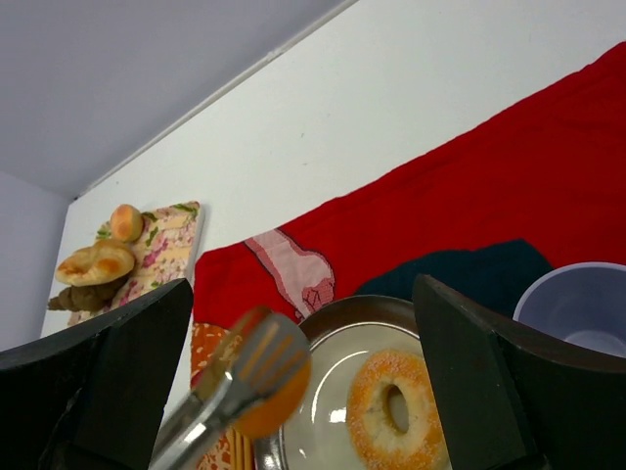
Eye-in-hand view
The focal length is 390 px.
- lens-to-pixel 324,399 distance: 14.0 inches
- Euclidean pixel 268,211–pixel 161,233: 8.7 inches
- pixel 284,221–pixel 22,305 distance: 25.0 inches
- viewer distance to pixel 508,422: 2.9 inches
- nearer to lens (pixel 284,221 / pixel 161,233): Pixel 284,221
- farther from camera (pixel 229,40 vs pixel 22,305): Pixel 22,305
- camera-to-pixel 268,211 distance: 19.9 inches
